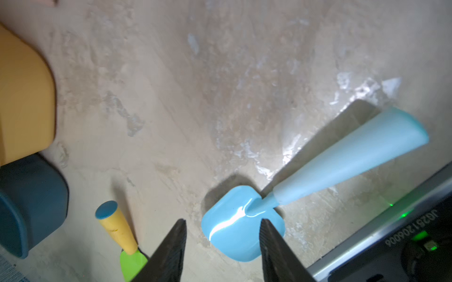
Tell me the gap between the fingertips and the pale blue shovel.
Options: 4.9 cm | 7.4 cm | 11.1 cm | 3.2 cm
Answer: 11.1 cm
